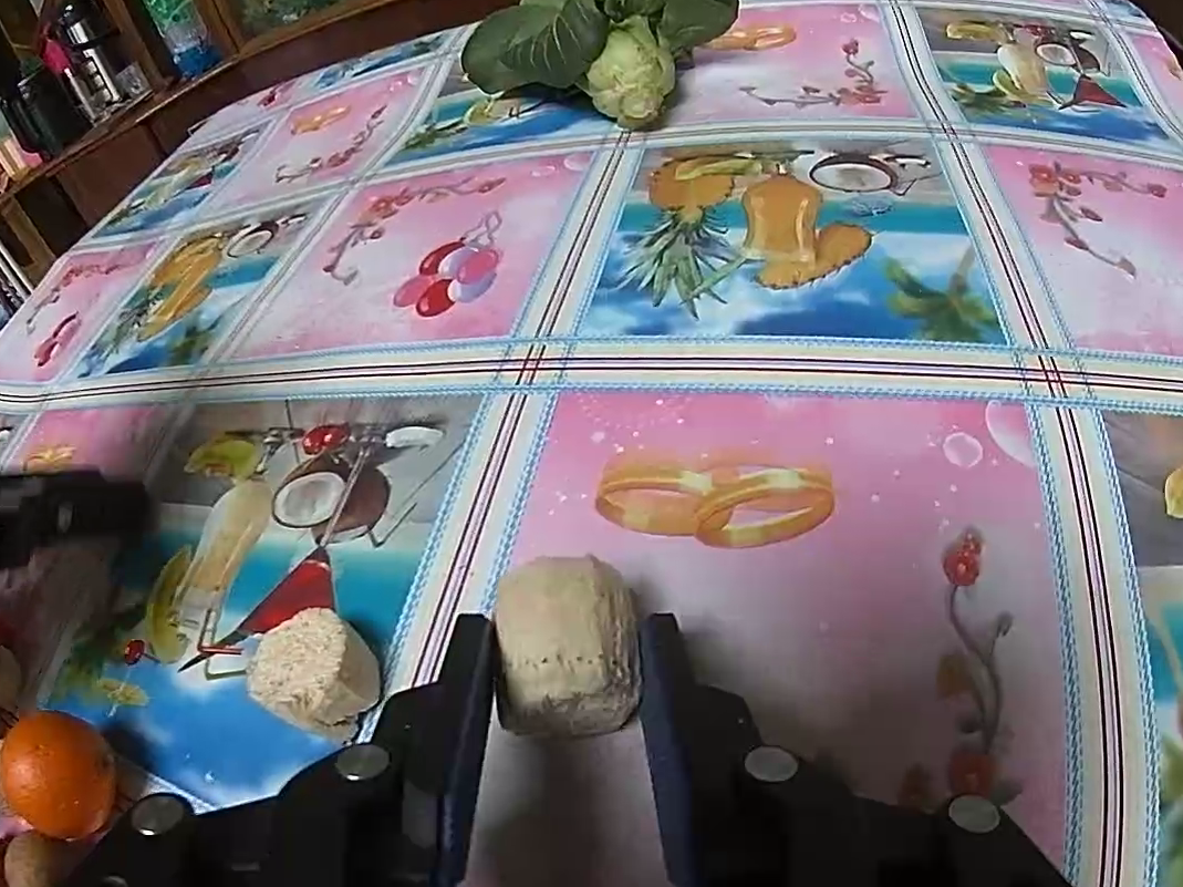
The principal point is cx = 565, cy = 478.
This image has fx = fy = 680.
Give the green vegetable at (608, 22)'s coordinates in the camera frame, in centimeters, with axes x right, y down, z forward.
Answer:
2.2, -20.0, 26.0
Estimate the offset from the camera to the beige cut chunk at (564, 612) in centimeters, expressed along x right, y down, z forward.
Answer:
0.1, 2.5, 11.4
